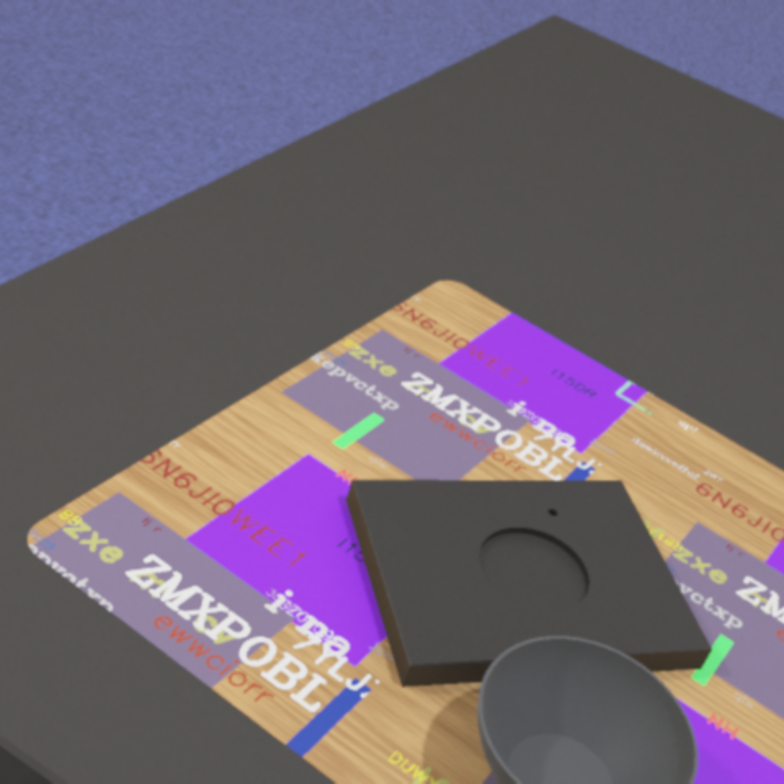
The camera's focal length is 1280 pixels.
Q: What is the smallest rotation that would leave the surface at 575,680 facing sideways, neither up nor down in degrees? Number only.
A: 30
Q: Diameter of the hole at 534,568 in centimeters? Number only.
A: 4.9
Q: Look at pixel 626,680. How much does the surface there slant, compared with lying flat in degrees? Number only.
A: 69
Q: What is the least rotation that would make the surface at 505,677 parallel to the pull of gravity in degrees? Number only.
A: 23
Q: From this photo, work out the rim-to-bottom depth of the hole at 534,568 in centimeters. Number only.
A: 0.4
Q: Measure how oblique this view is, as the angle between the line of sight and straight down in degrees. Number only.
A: 54
